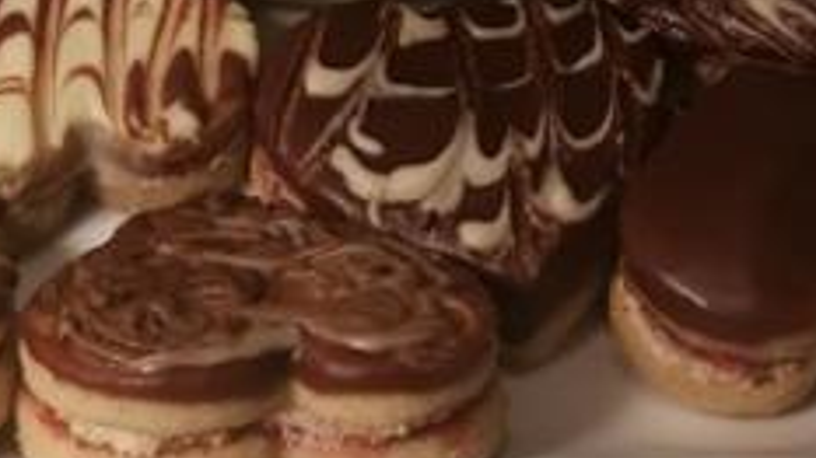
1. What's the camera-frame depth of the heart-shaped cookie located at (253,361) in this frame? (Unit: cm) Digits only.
50.4
